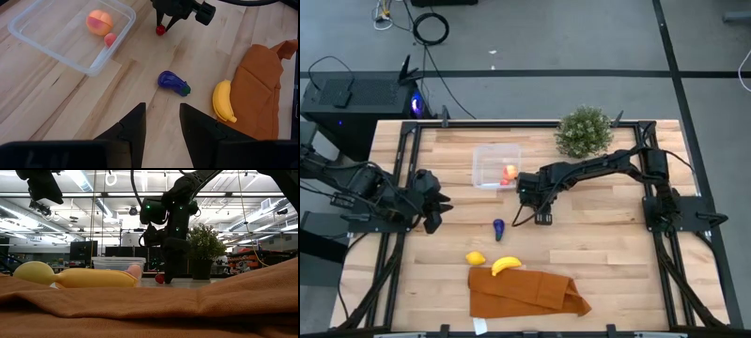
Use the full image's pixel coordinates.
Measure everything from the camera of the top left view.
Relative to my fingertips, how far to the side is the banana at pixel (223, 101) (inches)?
right 5.6 in
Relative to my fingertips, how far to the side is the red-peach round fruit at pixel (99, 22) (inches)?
left 4.4 in
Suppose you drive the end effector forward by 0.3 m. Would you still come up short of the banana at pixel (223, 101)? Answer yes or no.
no
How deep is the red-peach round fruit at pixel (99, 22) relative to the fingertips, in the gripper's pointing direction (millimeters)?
233 mm
